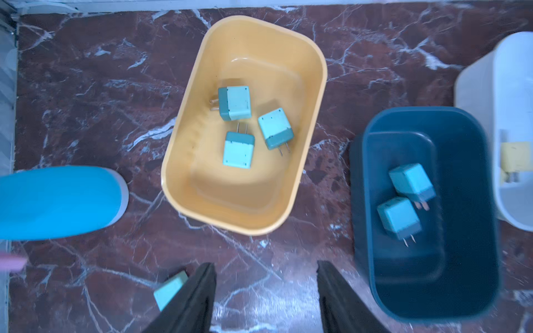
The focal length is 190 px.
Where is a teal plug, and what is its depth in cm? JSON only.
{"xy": [274, 125], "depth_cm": 26.7}
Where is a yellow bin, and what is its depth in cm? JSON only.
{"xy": [252, 53], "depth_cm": 28.8}
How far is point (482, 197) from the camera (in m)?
0.24
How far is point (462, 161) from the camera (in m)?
0.26
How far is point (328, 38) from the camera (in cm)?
31.1
